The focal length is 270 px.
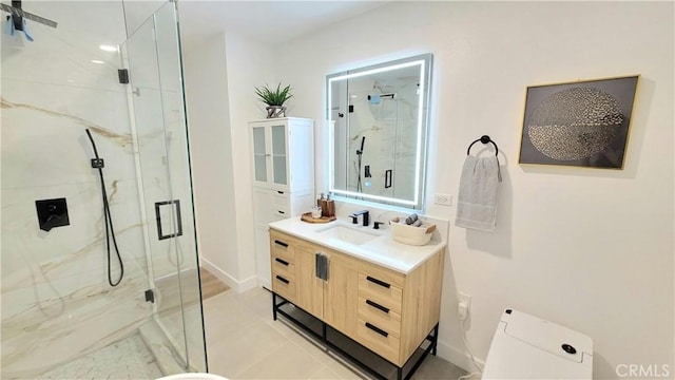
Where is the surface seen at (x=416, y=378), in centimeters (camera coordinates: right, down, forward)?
(51, 123, 178)

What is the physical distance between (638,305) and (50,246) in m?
3.30

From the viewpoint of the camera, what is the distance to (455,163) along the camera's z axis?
1.78 meters

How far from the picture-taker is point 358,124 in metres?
2.29

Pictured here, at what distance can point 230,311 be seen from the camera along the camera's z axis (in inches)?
99.0

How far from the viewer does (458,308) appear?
1.85 metres

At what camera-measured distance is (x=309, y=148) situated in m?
2.58

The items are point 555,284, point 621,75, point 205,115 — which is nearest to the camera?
point 621,75

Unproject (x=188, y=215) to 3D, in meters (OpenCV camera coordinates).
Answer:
(-0.91, 0.16, 1.67)

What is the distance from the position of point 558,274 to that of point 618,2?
133 centimetres

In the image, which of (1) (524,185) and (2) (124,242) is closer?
(1) (524,185)

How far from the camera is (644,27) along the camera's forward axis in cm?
119

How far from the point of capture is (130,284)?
2094 mm

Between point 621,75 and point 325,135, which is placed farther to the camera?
point 325,135

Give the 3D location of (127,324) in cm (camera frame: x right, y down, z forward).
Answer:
(-161, 103, 209)

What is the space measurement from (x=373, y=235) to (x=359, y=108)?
1.04m

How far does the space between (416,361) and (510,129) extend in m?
1.66

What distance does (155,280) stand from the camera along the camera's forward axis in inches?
85.0

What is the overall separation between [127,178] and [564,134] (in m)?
2.79

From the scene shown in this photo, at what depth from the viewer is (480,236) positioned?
1.72 meters

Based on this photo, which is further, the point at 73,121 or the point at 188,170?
the point at 73,121

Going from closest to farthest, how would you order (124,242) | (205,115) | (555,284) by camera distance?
(555,284)
(124,242)
(205,115)

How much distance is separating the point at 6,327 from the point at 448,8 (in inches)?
129
